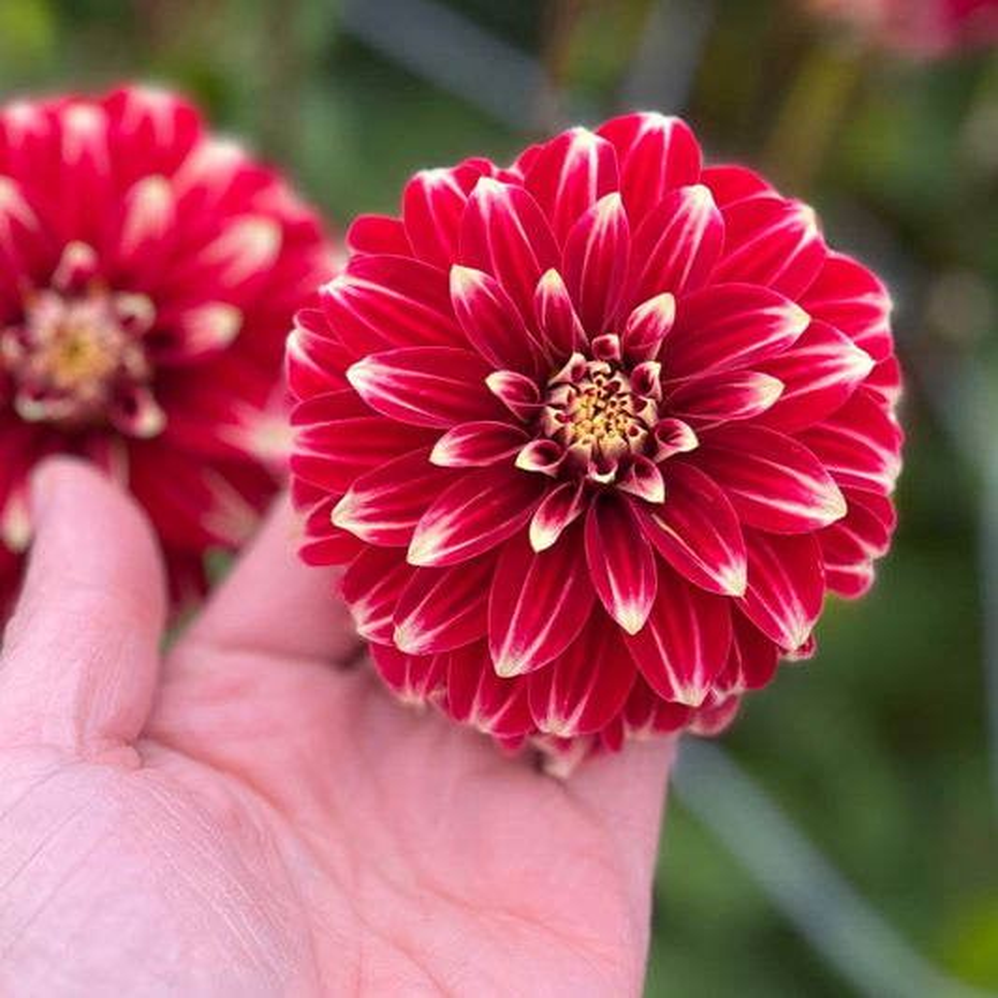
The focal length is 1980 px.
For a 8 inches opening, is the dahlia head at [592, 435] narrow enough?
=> Yes
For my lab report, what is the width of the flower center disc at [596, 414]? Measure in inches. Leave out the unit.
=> 0.6
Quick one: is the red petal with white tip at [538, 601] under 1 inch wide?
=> Yes
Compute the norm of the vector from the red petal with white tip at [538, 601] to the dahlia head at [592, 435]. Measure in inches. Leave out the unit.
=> 1.0
